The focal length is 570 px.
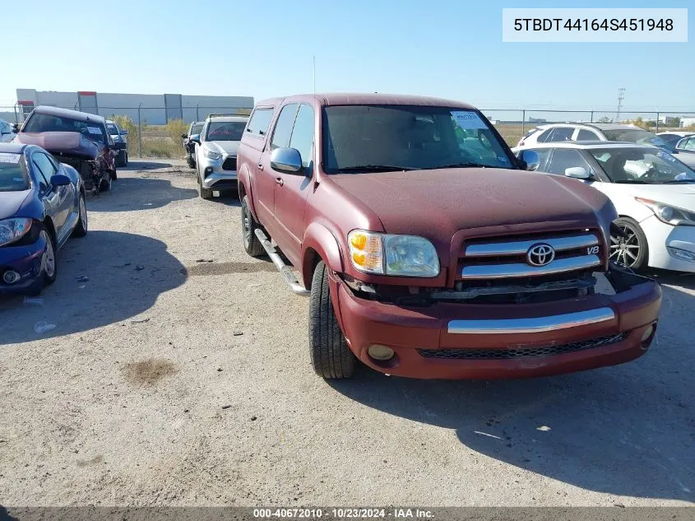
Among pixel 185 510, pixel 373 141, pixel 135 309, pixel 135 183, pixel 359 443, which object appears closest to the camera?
pixel 185 510

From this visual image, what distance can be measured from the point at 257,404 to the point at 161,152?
85.2 ft

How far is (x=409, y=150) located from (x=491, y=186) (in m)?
0.97

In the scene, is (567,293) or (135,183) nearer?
(567,293)

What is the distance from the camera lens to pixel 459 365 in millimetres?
3188

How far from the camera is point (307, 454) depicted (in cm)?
321

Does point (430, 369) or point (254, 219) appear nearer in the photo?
point (430, 369)

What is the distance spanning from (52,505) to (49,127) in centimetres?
1263

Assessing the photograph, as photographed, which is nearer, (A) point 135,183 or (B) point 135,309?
(B) point 135,309

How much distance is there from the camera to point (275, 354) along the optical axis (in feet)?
14.8

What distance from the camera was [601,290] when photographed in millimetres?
3615

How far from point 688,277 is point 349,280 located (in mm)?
5084

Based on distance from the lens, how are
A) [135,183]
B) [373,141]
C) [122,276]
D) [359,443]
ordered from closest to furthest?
[359,443]
[373,141]
[122,276]
[135,183]

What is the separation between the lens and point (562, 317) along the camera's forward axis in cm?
318

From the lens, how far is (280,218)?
5.20 metres

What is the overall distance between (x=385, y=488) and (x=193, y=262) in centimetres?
493

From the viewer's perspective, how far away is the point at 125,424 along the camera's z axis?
11.5ft

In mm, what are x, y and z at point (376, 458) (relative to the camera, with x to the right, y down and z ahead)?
(160, 1099, 3178)

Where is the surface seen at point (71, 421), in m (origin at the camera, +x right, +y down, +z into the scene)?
(-1.70, 0.99, 3.53)

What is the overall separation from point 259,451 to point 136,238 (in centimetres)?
617

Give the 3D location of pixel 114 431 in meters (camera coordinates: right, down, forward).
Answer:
(-1.39, 1.02, 3.43)

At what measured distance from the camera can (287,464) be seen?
3115 millimetres

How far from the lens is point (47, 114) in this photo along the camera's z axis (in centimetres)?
1359
